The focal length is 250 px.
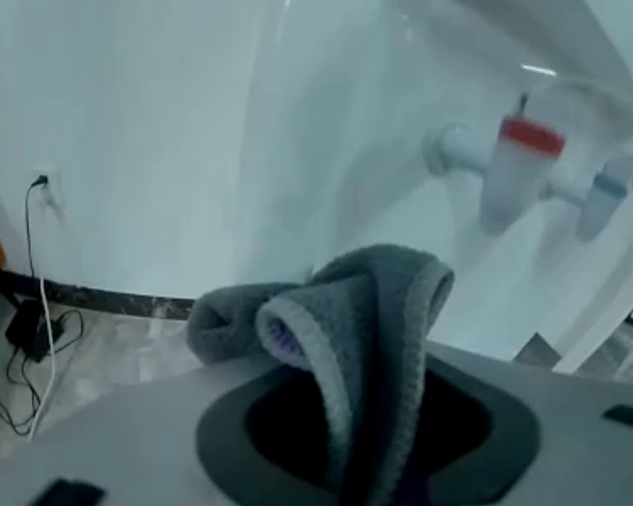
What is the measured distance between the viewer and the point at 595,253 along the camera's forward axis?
457 mm

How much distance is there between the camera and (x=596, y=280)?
1.508 ft

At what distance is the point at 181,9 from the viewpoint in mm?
309

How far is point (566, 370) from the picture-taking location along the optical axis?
20.51 inches

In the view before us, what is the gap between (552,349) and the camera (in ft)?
1.919

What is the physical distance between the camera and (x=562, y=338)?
21.76 inches

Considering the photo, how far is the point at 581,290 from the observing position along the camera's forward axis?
0.504m
